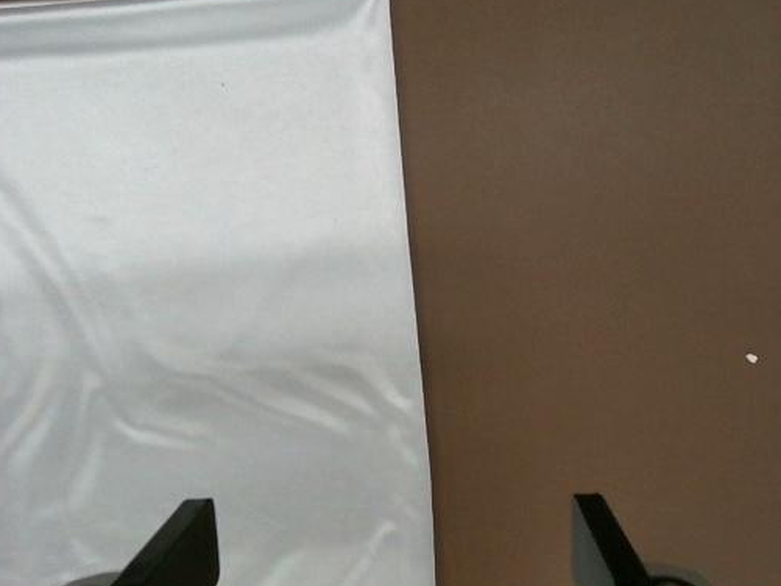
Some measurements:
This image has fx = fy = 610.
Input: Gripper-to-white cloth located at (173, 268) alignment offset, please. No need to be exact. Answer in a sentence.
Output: The gripper is lined up with the white cloth once it moves 22 cm to the left and 3 cm up.
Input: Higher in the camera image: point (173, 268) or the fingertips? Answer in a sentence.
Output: Point (173, 268) is higher in the camera image.
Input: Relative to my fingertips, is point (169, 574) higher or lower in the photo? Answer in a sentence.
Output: In the photo, point (169, 574) appears lower than the fingertips.
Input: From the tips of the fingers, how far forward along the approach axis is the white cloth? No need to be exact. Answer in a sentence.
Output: In the pointing direction, the distance still to close between the jaws and the white cloth is 39 cm.
